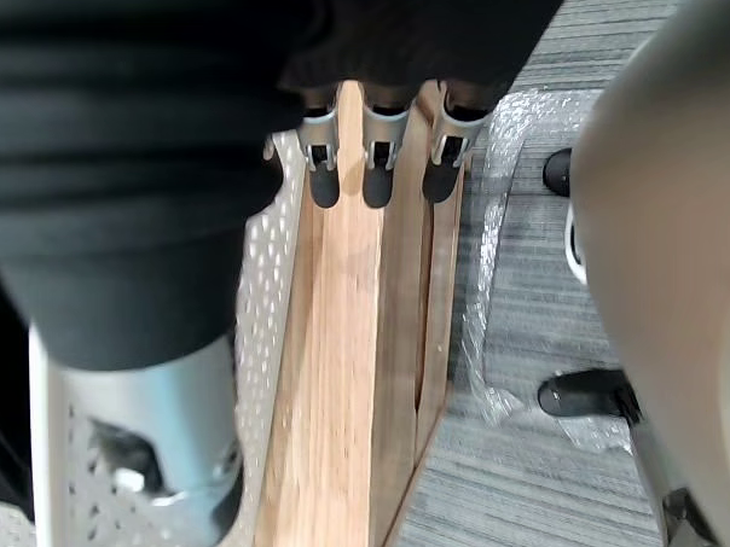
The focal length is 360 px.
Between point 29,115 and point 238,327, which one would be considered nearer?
point 29,115

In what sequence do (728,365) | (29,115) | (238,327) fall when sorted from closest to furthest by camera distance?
(29,115) → (728,365) → (238,327)

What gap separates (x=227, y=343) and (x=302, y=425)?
0.223m

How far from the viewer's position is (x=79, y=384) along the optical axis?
0.194 ft

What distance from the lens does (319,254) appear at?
24.9 cm

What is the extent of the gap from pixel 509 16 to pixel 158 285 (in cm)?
7.1

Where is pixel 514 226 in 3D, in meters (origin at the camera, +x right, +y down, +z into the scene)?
(0.241, -0.076, 0.606)

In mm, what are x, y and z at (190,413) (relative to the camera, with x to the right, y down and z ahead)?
(-32, 26, 64)

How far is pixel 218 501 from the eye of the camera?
0.241 feet

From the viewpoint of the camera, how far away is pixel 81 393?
6.0 cm

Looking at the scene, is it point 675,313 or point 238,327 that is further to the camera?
point 238,327

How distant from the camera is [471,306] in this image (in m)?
0.651

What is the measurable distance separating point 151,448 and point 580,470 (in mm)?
794

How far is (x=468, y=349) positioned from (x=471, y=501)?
0.336 metres

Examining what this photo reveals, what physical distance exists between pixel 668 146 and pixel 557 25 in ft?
1.897

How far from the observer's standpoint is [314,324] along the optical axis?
0.255m

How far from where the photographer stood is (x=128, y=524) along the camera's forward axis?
0.163m

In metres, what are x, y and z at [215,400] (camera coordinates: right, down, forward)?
(-0.029, 0.024, 0.068)

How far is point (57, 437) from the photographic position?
0.128 metres

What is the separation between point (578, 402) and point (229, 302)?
2.188ft

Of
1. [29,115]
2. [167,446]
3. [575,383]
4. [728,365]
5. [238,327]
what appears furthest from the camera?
[575,383]

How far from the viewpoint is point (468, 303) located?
65.2cm

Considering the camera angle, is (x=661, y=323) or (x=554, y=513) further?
(x=554, y=513)
